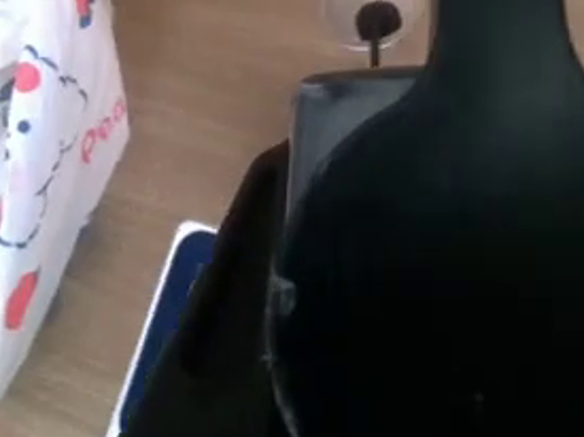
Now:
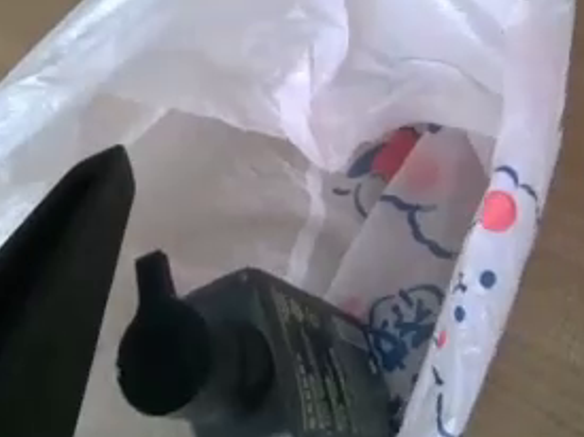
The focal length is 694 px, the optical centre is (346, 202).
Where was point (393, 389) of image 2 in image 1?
hidden
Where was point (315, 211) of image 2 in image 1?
out of view
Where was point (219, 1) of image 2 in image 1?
out of view
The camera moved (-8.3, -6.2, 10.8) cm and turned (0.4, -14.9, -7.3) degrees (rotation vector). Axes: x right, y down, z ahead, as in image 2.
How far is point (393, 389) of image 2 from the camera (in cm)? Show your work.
Same point in image 1: hidden, so can't triangulate
Depth ≈ 28.1 cm
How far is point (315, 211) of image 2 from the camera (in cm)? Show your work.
Same point in image 1: out of view, so can't triangulate
Depth ≈ 32.6 cm
